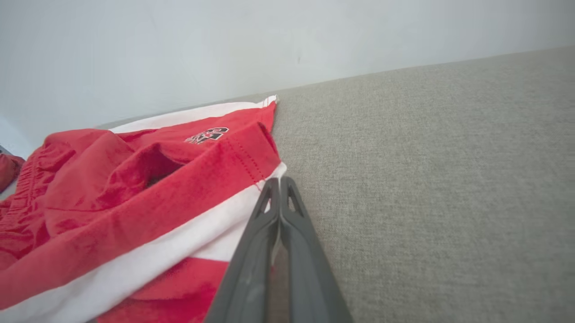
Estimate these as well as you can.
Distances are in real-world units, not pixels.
Q: Quick check: how far is pixel x=325, y=70 from pixel x=400, y=112?
A: Approximately 28.1 cm.
Q: Depth of pixel x=325, y=70 minus depth of pixel x=419, y=94?
A: Approximately 22.3 cm.
Q: Which one is more in the foreground, pixel x=320, y=106 or pixel x=400, y=112?
A: Pixel x=400, y=112.
Q: what depth is pixel x=87, y=13 at
A: Approximately 42.3 cm.
Q: Pixel x=511, y=213 — depth?
A: Approximately 9.7 cm.
Q: From where this photo was taken, how far away is pixel x=522, y=38?
A: Approximately 31.2 cm.
